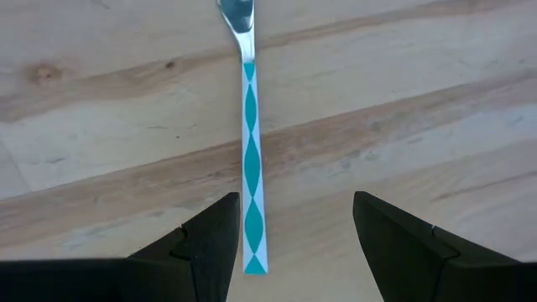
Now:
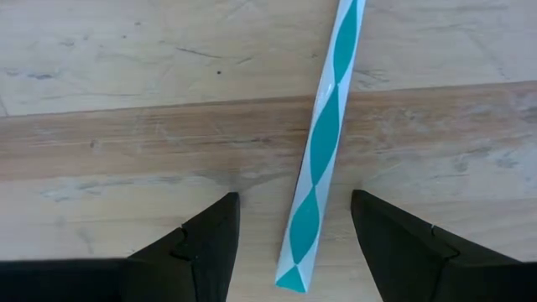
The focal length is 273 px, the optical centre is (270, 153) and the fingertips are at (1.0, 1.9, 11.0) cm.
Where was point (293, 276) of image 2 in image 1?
[255, 263]
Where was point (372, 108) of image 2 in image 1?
[280, 140]
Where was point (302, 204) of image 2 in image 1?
[249, 211]
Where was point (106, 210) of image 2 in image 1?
[110, 246]
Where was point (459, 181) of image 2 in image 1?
[348, 175]
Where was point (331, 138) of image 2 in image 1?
[256, 164]
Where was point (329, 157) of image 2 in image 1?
[258, 176]
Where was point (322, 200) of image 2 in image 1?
[261, 206]
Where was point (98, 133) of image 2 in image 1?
[99, 192]
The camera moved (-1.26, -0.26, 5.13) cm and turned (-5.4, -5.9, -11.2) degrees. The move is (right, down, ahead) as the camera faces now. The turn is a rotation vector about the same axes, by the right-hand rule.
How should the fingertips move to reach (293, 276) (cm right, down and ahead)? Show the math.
Match in image 1: (255, 263)
Lens distortion: small
Corrected for the turn = (255, 263) rotated by (5.4, 5.9, 11.2) degrees = (265, 232)
Shift in y = 232 − 276 = -44 px
Pixels from centre = 232 − 153 = 79 px
Depth = (focal length × move down − pixels from centre × move ahead) / shift = (273 × (-0.26) − 79 × 5.13) / (-44) = (-70.98 − 405.27) / (-44) = -476.25 / (-44) = 10.8 cm
Right of the camera = (x − centre x) × depth / focal length = (293 − 270) × 10.8 / 273 = 0.9 cm
Down from the camera = (y − centre y) × depth / focal length = (276 − 153) × 10.8 / 273 = 4.9 cm
Offset = (right, down, depth) − fingertips = (0.9, 4.9, 10.8) − (1.0, 1.9, 11.0) = (-0.1, 3.0, -0.2) cm
Would closing now pinch that exact spot? no
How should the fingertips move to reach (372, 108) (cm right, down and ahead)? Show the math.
Match in image 1: (280, 140)
Lens distortion: small
Corrected for the turn = (280, 140) rotated by (5.4, 5.9, 11.2) degrees = (313, 119)
Shift in x = 313 − 372 = -59 px
Pixels from centre = 313 − 270 = 43 px
Depth = (focal length × move right − pixels from centre × move ahead) / shift = (273 × (-1.26) − 43 × 5.13) / (-59) = (-343.98 − 220.59) / (-59) = -564.57 / (-59) = 9.6 cm
Right of the camera = (x − centre x) × depth / focal length = (372 − 270) × 9.6 / 273 = 3.6 cm
Down from the camera = (y − centre y) × depth / focal length = (108 − 153) × 9.6 / 273 = -1.6 cm
Offset = (right, down, depth) − fingertips = (3.6, -1.6, 9.6) − (1.0, 1.9, 11.0) = (2.6, -3.5, -1.4) cm
Would closing now pinch that exact spot? no
